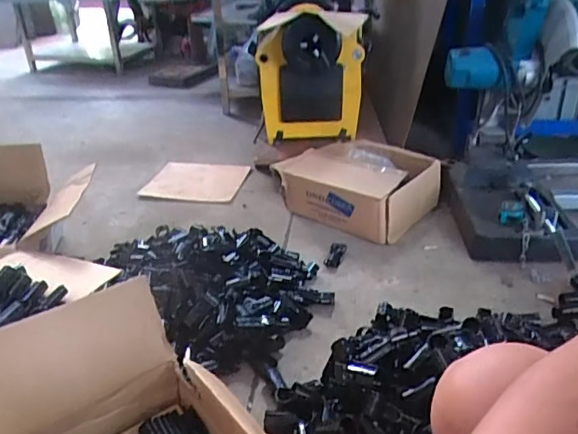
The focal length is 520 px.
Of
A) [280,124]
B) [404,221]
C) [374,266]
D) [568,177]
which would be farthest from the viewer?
[280,124]

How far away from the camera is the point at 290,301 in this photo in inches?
42.95

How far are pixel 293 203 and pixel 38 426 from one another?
3.096 feet

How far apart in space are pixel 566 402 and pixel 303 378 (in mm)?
686

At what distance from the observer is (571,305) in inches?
41.99

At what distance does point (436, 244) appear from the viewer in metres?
1.335

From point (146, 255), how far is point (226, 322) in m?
0.318

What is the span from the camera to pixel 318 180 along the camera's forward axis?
4.576 feet

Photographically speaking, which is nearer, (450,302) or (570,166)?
(450,302)

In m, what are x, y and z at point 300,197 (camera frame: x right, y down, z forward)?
(0.033, -0.054, 1.489)

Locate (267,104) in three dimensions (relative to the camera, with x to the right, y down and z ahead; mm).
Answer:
(-86, -449, 2083)

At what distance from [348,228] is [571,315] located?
21.81 inches

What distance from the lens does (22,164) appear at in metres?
1.480

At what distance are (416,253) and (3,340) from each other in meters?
0.929

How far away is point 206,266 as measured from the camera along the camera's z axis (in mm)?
1150

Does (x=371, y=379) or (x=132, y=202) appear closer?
(x=371, y=379)

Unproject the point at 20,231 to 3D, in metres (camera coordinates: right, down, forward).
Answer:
(-0.679, 0.035, 1.323)

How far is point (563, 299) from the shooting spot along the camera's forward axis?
3.661ft

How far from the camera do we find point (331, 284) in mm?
1170

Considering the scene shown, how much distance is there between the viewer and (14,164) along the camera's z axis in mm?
1480

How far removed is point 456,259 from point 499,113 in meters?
0.565

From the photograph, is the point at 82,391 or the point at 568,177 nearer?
the point at 82,391

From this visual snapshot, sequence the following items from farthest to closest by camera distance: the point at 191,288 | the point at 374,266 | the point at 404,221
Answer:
the point at 404,221 > the point at 374,266 > the point at 191,288
